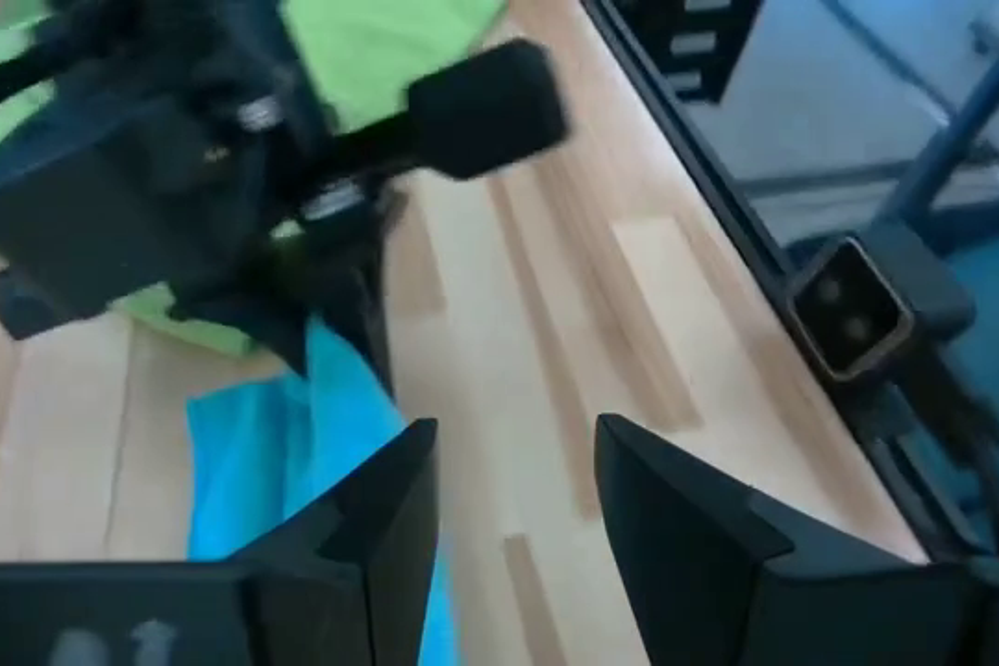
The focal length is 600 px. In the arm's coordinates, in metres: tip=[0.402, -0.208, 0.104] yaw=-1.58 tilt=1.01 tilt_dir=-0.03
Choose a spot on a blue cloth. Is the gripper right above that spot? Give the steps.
Blue cloth: at (295, 461)
Where the gripper would land: (480, 601)
Offset right in the image ~ -0.067 m
Offset up in the image ~ 0.046 m
Image right, in the arm's axes = (cos(yaw), sin(yaw)) = (cos(-1.58), sin(-1.58)) = (-0.009, -1.000)
Image up, in the arm's axes = (-sin(yaw), cos(yaw)) = (1.000, -0.009)
Move = offset right * image right + offset up * image up = -0.067 * (-0.009, -1.000) + 0.046 * (1.000, -0.009) = (0.047, 0.067) m
Goal = tip + move = (0.402, -0.208) + (0.047, 0.067) = (0.449, -0.141) m
Distance to move = sqrt(0.047**2 + 0.067**2) = 0.082 m
Lined up (within 0.02 m)? 0.082 >= 0.02, so no
